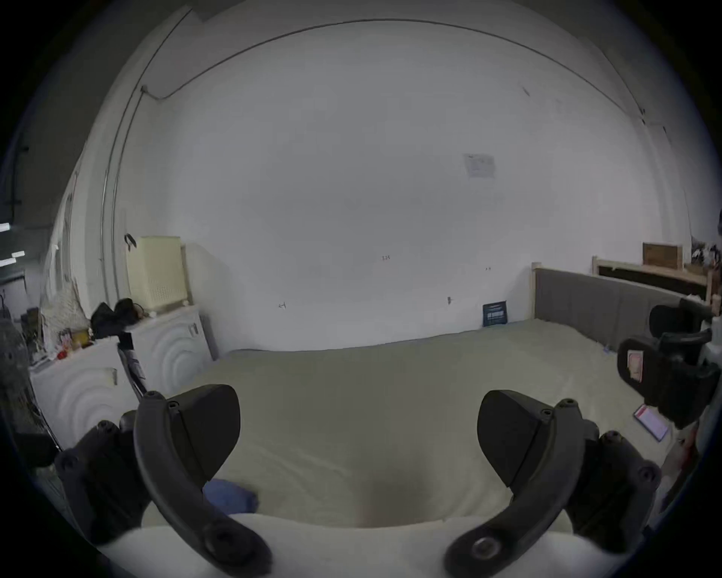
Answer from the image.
Operator: What depth does the camera see the spot at pixel (208, 357) at, in cm?
Robot: roughly 114.0 cm
Operator: What is the true 3D distance from the spot at pixel (415, 113) to the spot at pixel (342, 452), in cm?
Robot: roughly 164.6 cm
Operator: how far is it the spot at pixel (208, 357) to the spot at pixel (299, 305)
Measure in cm.
Robot: roughly 75.3 cm
